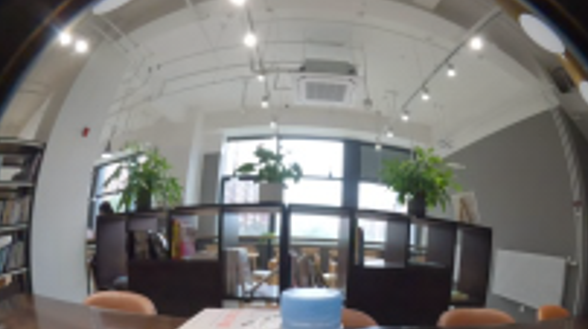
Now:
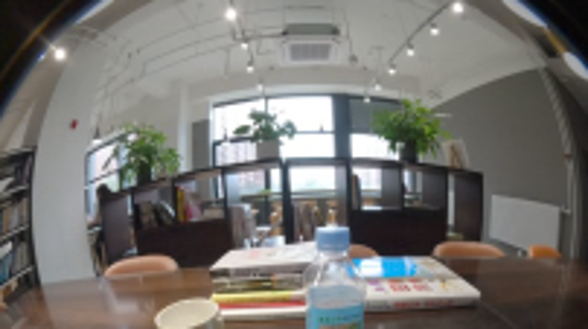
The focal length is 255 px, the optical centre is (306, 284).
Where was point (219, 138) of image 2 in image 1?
[229, 173]
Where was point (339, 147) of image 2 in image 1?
[346, 195]
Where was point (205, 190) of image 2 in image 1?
[209, 225]
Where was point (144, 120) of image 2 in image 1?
[156, 143]
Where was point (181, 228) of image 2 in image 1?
[172, 265]
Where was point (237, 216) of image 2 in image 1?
[231, 260]
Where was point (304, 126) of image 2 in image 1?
[312, 170]
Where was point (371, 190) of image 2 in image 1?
[375, 242]
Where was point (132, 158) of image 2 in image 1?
[133, 181]
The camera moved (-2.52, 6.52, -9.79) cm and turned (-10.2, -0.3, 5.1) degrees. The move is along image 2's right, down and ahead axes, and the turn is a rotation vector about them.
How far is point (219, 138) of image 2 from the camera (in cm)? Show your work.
In image 1: (229, 173)
Lens distortion: too large to triangulate
Depth by eye ~ 536.5 cm
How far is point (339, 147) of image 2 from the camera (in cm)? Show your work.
In image 1: (346, 195)
Lens distortion: too large to triangulate
Depth by eye ~ 541.7 cm
